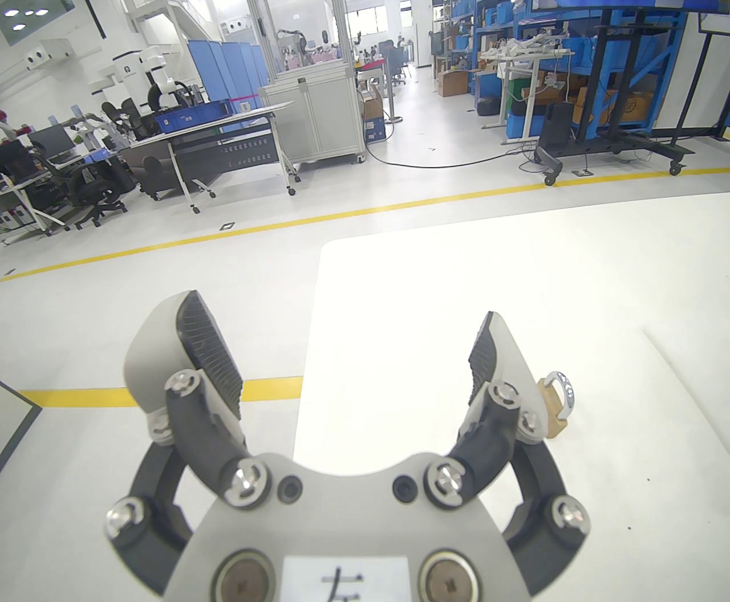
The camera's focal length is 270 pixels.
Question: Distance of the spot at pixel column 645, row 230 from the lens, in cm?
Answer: 41.1 centimeters.

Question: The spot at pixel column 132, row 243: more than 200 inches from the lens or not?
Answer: Nope.

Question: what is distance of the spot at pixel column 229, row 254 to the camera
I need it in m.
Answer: 2.067 meters.

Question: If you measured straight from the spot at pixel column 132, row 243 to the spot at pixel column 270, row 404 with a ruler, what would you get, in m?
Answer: 2.536 meters.

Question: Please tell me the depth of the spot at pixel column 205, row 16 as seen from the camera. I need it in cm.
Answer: 520.6 centimeters.

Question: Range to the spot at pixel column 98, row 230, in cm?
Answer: 304.7 centimeters.

